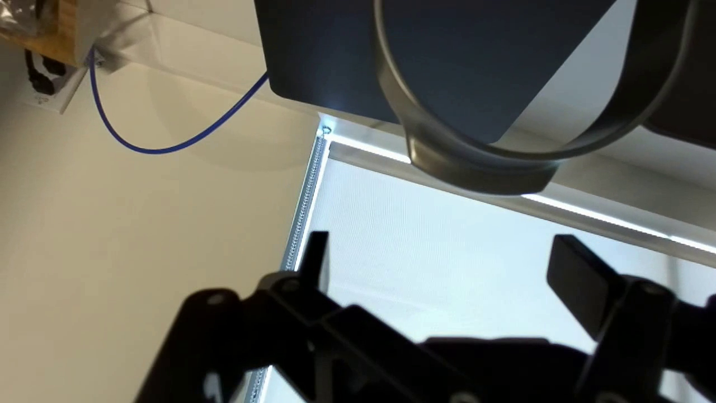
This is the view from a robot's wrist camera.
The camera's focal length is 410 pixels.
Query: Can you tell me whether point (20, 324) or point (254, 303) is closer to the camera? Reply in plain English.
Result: Should be point (254, 303).
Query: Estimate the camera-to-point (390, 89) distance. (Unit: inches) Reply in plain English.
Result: That's 6.4 inches.
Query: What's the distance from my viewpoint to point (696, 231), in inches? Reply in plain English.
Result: Depth: 37.2 inches.
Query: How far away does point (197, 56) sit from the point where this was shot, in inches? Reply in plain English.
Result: 29.5 inches.
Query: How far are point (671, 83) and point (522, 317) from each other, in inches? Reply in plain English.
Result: Close to 31.2 inches.
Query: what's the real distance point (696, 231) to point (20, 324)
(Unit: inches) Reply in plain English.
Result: I'd say 52.0 inches.
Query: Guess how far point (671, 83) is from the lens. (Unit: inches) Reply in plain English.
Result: Approximately 6.1 inches.
